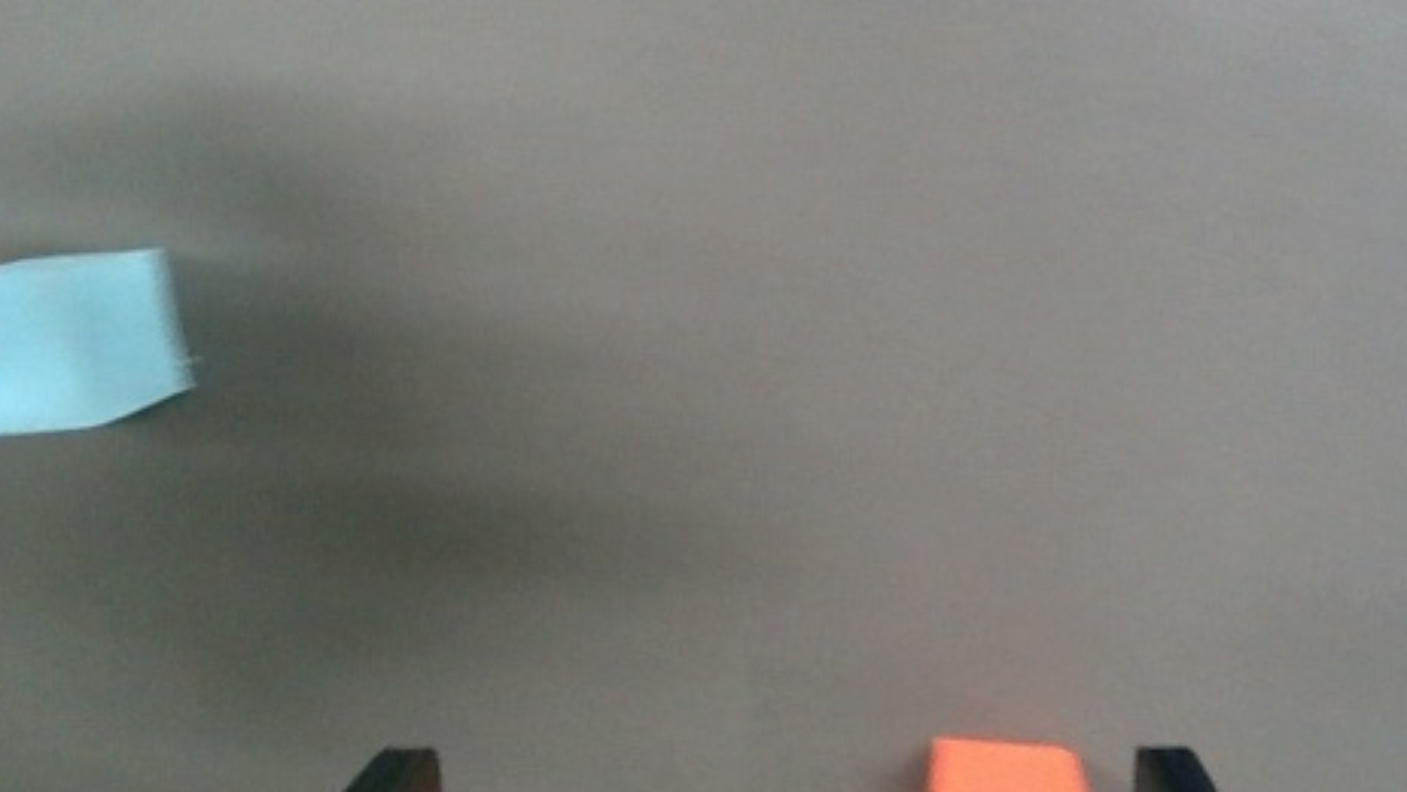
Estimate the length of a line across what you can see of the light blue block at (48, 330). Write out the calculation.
True size ≈ 6.4 cm
Opposite edges: (36, 261), (66, 429)
Size in the image = √((66 − 36)² + (429 − 261)²) = 171 px
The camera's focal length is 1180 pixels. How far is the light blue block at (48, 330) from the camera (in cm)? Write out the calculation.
Distance = focal length × true size ÷ size in the image = 1180 × 6.4 ÷ 171 = 44.2 cm
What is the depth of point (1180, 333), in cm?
48.8
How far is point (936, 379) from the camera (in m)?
0.496
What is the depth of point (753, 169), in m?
0.477
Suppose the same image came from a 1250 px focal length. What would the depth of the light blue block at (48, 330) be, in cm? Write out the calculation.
Distance = focal length × true size ÷ size in the image = 1250 × 6.4 ÷ 171 = 46.8 cm
